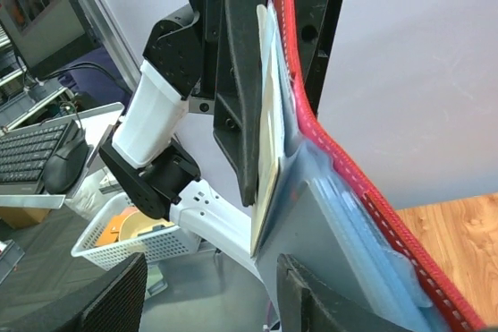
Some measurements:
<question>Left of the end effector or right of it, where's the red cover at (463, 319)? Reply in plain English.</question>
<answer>Pretty sure it's right.</answer>
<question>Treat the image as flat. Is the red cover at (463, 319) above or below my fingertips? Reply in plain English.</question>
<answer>The red cover at (463, 319) appears below the fingertips in the image.</answer>
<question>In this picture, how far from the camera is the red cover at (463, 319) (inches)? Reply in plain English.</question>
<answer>Looks like 3.4 inches.</answer>
